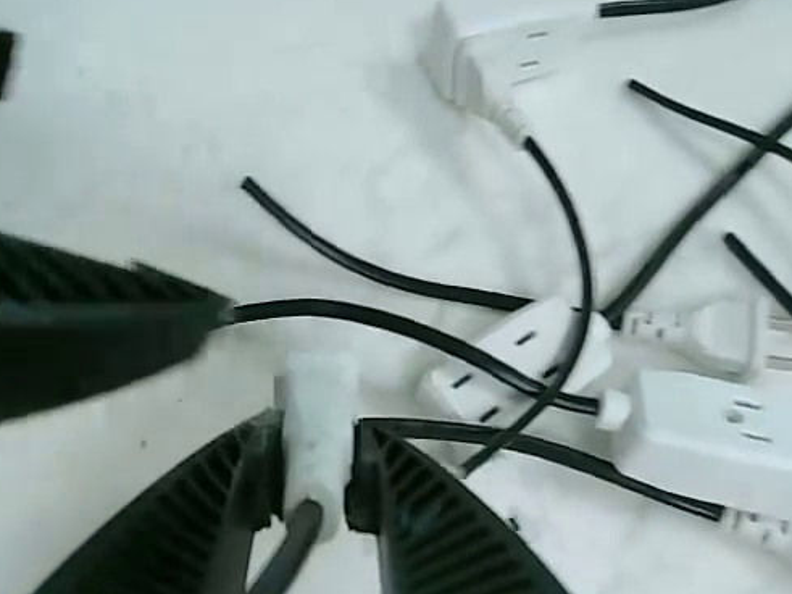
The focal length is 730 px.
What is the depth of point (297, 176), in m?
0.25
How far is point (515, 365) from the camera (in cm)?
19.9
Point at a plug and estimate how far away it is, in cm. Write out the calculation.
Pixel: (733, 446)
Edge pixels: (719, 503), (745, 387)
Span in the image = sqrt((745 - 719)^2 + (503 - 387)^2) = 119 px
Physical span ≈ 3.2 cm
Distance from the camera = focal length * physical span / span in the image = 730 * 3.2 / 119 = 19.6 cm
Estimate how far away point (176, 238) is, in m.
0.25
